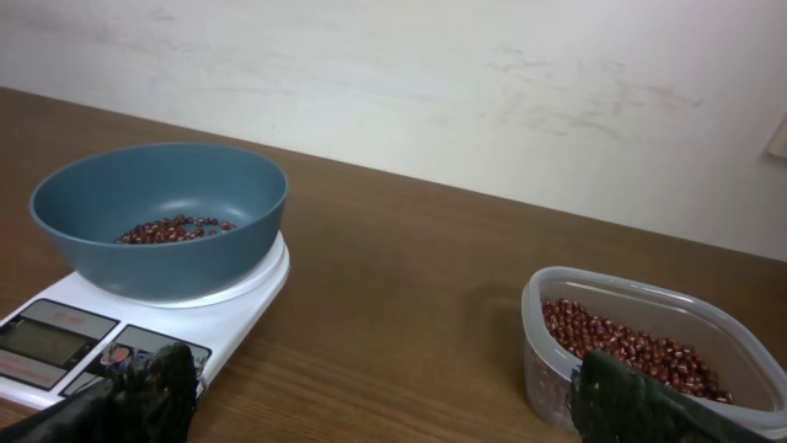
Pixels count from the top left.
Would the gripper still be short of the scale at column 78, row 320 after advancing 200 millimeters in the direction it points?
No.

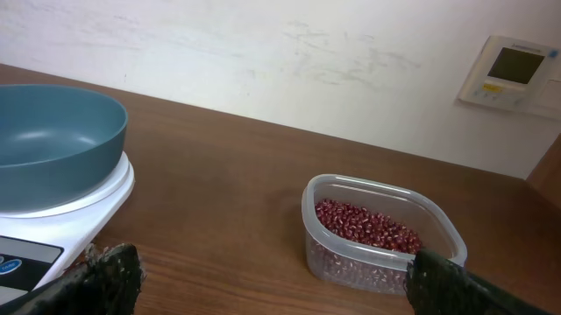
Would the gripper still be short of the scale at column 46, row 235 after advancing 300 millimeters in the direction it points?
No.

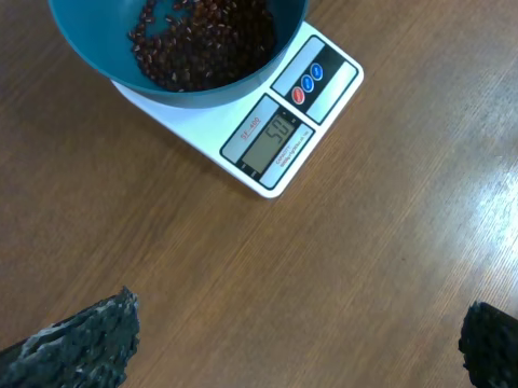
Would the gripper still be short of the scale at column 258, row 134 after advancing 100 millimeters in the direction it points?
Yes.

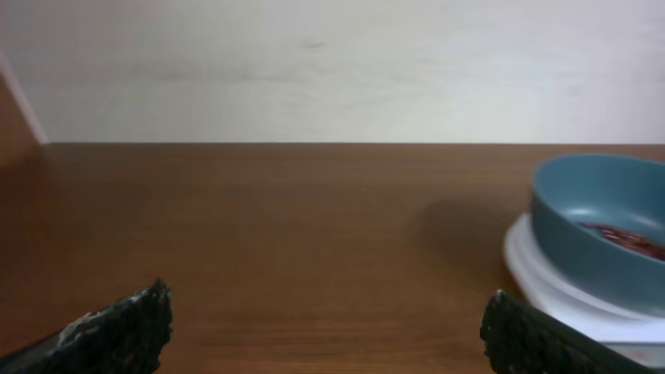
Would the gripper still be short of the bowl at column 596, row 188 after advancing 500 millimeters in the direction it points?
No.

